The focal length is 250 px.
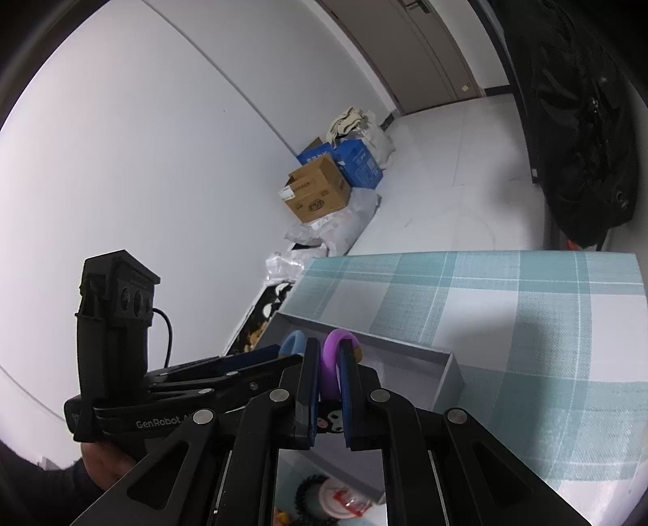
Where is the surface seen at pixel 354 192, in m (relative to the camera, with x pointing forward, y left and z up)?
(1.185, -0.121, 0.439)

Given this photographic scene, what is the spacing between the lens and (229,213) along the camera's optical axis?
3.394ft

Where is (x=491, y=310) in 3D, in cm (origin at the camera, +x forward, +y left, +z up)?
(18.3, -14.0, -2.6)

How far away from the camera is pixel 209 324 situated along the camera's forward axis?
3.268 ft

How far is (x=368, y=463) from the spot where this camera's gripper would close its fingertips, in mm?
115

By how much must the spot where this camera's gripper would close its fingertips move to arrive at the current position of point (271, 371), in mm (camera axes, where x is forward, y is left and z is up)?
(7, 35, -16)

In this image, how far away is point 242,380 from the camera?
12.4 cm

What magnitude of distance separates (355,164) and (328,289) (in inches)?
42.34

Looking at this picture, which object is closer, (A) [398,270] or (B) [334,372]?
(B) [334,372]

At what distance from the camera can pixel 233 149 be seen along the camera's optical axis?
39.54 inches

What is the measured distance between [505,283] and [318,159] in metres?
1.09

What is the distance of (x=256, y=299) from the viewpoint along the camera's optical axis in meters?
1.16

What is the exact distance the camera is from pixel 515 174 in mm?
775

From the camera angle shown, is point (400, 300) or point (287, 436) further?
point (400, 300)

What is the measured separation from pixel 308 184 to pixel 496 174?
858 millimetres

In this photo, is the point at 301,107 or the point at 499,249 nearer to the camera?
the point at 499,249

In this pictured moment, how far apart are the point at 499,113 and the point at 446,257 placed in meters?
1.75

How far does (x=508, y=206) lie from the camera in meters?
0.72

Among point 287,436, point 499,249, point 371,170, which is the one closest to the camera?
point 287,436

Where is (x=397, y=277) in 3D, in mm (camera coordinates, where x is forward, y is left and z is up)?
(276, -76, 4)

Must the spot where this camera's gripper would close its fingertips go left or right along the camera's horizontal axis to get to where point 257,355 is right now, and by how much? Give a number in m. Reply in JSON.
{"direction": "left", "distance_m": 0.061}

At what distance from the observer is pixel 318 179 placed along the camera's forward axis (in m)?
1.03

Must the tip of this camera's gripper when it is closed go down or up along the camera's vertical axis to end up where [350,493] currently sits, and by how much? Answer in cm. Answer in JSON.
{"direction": "down", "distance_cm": 11.9}

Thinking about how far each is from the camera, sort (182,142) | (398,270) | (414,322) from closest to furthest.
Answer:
1. (414,322)
2. (398,270)
3. (182,142)

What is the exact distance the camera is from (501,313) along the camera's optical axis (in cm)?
17.5

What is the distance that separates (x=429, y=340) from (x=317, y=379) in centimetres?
15.2

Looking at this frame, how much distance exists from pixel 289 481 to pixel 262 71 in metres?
1.69
